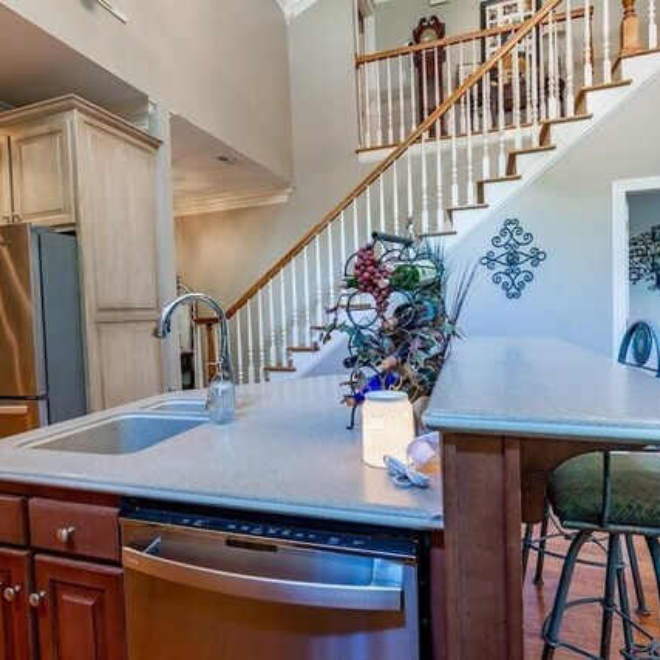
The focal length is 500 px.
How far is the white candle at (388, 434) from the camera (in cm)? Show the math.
Edges: (384, 390), (384, 468)
Physical span ≈ 16.9 cm
Span in the image = 468 − 390 = 78 px
Depth = focal length × physical span / span in the image = 500 × 16.9 / 78 = 108.3 cm
